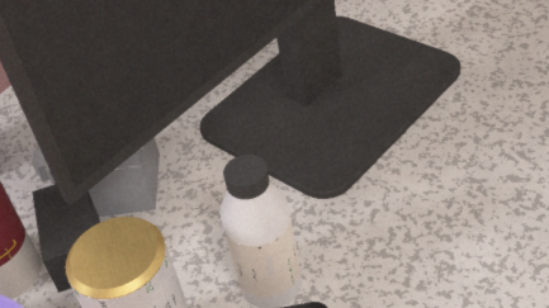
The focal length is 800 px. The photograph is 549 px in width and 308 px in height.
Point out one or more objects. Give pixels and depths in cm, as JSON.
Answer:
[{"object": "can", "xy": [135, 303], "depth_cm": 49.7}]

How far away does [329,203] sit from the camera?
0.678 metres

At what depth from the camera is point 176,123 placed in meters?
0.778

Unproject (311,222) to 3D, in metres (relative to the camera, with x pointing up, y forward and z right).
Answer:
(-0.056, 0.666, 0.030)

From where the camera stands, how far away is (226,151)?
2.412ft

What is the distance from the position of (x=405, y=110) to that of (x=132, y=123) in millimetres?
276

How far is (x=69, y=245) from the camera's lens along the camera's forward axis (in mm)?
626

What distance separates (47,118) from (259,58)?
1.191 feet

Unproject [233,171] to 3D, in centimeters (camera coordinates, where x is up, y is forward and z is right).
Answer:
(-1.2, 54.1, -2.8)

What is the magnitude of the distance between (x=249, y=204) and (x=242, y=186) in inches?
0.70

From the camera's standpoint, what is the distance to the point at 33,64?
1.569ft

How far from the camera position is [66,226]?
64.1 cm

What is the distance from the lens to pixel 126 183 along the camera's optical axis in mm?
673

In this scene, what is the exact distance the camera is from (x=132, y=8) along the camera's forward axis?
52.3 cm
